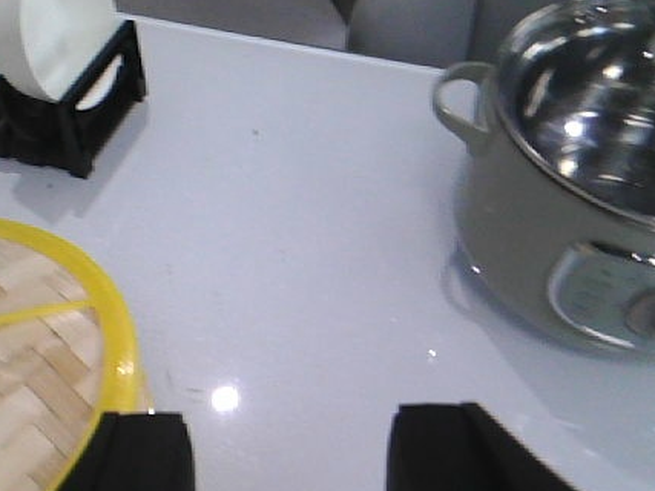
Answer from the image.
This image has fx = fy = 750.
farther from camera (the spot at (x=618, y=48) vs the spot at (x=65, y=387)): The spot at (x=618, y=48)
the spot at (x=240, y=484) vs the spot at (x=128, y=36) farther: The spot at (x=128, y=36)
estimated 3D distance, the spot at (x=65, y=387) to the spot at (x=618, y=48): 40.0 cm
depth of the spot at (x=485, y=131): 49.0 cm
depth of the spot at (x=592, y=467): 47.8 cm
